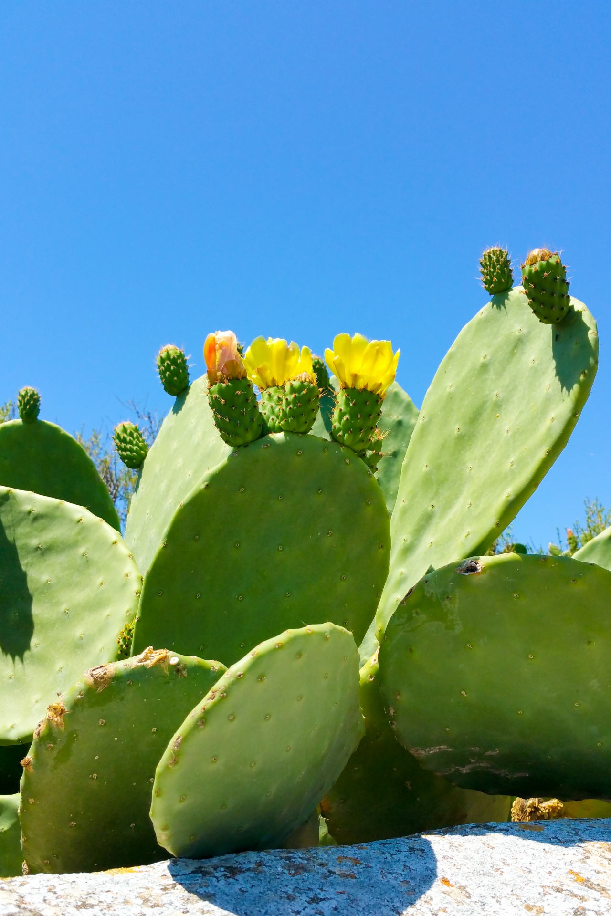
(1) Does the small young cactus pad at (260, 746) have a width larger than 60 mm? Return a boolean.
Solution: True
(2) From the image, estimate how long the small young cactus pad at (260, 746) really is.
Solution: 240 mm.
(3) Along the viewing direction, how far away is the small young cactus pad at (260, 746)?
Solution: 942 mm.
